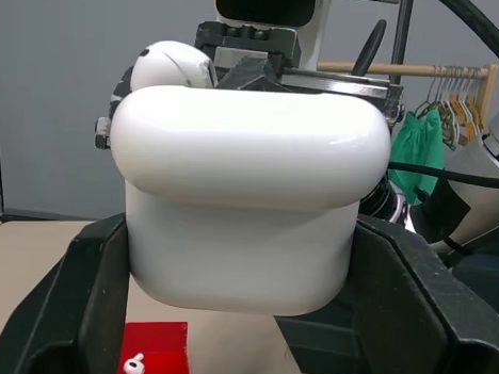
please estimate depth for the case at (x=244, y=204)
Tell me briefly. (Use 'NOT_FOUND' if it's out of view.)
The camera is separated from the case at (x=244, y=204) by 0.078 metres.
